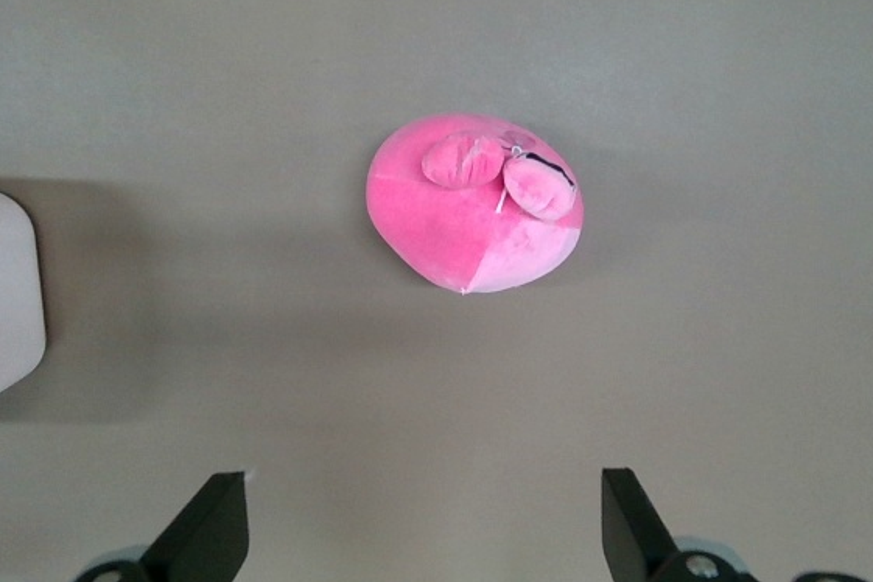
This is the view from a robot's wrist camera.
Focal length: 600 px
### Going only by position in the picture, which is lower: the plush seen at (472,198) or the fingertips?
The fingertips.

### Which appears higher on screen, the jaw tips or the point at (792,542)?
The jaw tips.

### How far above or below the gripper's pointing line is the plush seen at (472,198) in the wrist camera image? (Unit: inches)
2.9 in up.

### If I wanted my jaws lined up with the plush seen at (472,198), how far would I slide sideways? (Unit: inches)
0.8 in right.

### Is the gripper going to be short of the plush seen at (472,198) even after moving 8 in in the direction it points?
Yes.

